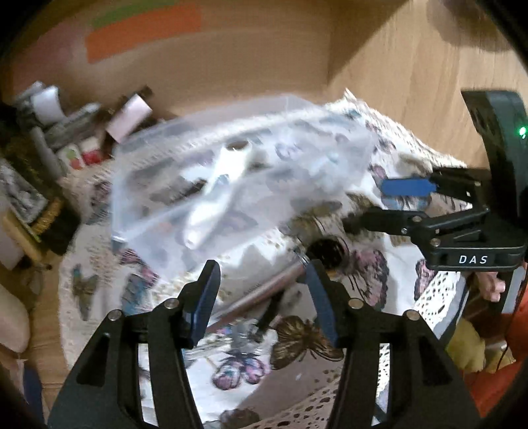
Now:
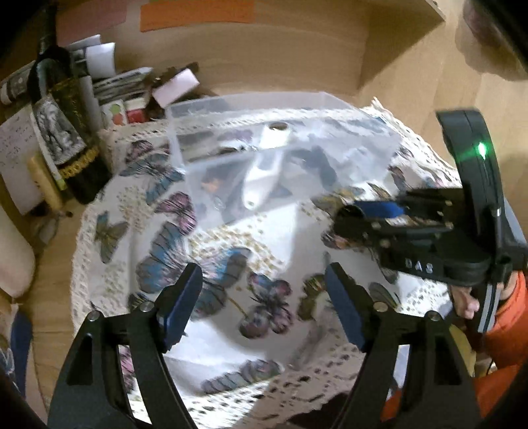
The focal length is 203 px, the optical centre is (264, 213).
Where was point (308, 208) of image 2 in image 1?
[276, 239]
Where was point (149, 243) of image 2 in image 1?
[118, 299]
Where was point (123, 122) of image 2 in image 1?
[81, 165]
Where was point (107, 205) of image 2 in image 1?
[78, 258]
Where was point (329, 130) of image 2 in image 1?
[299, 135]
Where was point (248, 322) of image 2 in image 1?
[221, 374]
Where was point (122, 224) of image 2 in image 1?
[94, 278]
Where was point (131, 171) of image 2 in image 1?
[96, 219]
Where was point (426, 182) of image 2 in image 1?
[412, 178]
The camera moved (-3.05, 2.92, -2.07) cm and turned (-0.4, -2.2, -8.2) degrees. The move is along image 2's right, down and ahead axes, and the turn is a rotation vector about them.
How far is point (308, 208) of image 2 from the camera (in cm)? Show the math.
Same point in image 1: (276, 239)
Lens distortion: small
With the camera's turn undone = (276, 239) rotated by (0.4, 2.2, 8.2) degrees = (280, 240)
Parallax in y = 240 − 208 = 32 px
Pixels from centre = 240 − 213 = 27 px
Depth = (focal length × move down − pixels from centre × move ahead) ÷ parallax = (203 × 2.92 − 27 × (-2.07)) ÷ 32 = (592.76 − (-55.89)) ÷ 32 = 648.65 ÷ 32 = 20.3 cm
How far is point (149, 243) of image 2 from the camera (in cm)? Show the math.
Same point in image 1: (118, 299)
Lens distortion: too large to triangulate
Depth ≈ 16.0 cm
